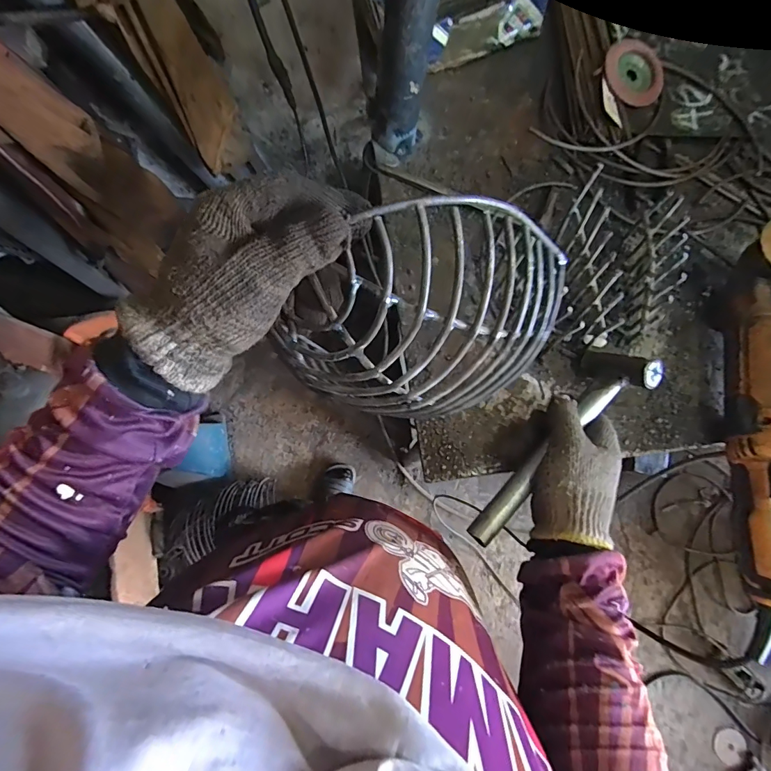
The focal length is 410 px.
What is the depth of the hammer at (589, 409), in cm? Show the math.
Opposite edges: (471, 536), (661, 360)
Physical span across the line of sight ≈ 25.1 cm
Apparent span = sqrt((661 - 471)^2 + (536 - 360)^2) = 259 px
Depth = focal length * physical span / apparent span = 410 * 25.1 / 259 = 39.7 cm
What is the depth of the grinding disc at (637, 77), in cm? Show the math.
Opposite edges: (633, 39), (633, 108)
Physical span across the line of sight ≈ 8.8 cm
Apparent span = 108 - 39 = 69 px
Depth = focal length * physical span / apparent span = 410 * 8.8 / 69 = 52.3 cm
